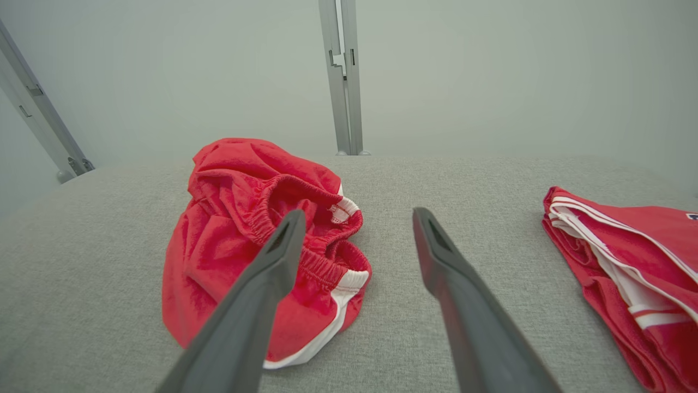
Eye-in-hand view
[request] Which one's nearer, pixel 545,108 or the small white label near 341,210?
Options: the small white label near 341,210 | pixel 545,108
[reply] the small white label near 341,210
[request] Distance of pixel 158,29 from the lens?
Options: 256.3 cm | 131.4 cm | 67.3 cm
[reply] 67.3 cm
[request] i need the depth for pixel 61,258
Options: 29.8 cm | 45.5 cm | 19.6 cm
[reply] 29.8 cm
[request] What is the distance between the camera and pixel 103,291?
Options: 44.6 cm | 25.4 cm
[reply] 25.4 cm
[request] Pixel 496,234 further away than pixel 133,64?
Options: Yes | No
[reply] No
